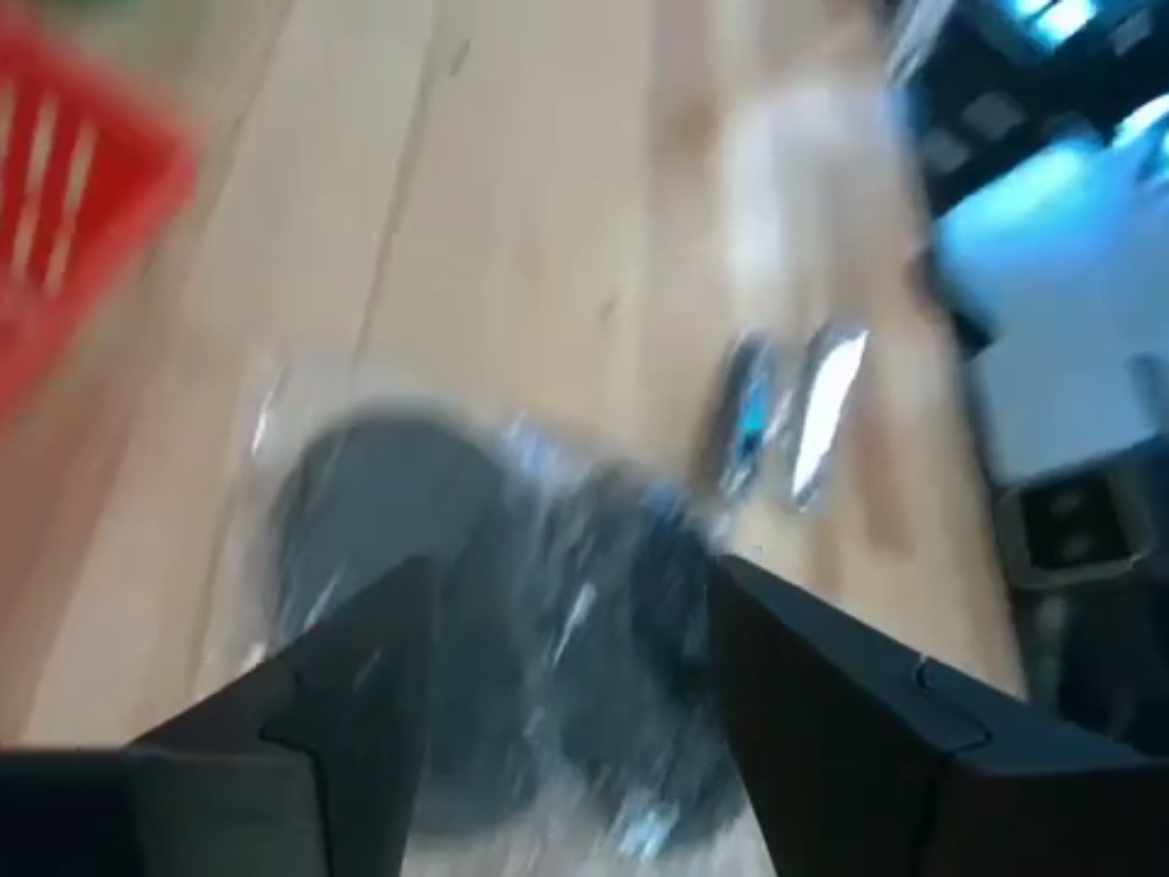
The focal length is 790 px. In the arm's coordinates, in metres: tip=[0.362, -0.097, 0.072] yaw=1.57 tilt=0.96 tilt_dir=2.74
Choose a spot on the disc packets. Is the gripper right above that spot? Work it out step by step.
Disc packets: pixel (459, 607)
Where the gripper would land: (377, 692)
Gap right in the picture ~ 0.018 m
Gap up in the picture ~ 0.022 m
Picture right, in the arm's axes = (cos(yaw), sin(yaw)) = (cos(1.57), sin(1.57)) = (0.001, 1.000)
Picture up, in the arm's axes = (-sin(yaw), cos(yaw)) = (-1.000, 0.001)
Move = gap right * picture right + gap up * picture up = 0.018 * (0.001, 1.000) + 0.022 * (-1.000, 0.001) = (-0.022, 0.018) m
Target = tip + move = (0.362, -0.097) + (-0.022, 0.018) = (0.340, -0.079) m
Distance to move = sqrt((-0.022)**2 + 0.018**2) = 0.028 m
Lined up (within 0.02 m)? 0.028 >= 0.02, so no
